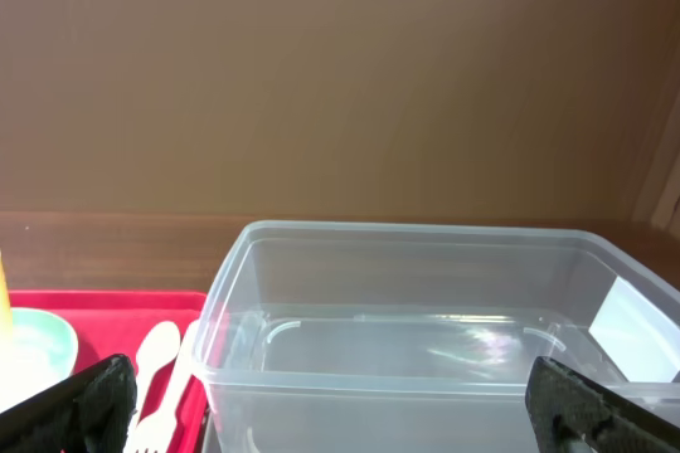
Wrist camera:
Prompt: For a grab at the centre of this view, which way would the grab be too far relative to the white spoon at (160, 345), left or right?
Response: Right.

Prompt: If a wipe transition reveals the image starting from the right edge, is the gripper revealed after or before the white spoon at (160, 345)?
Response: Before.

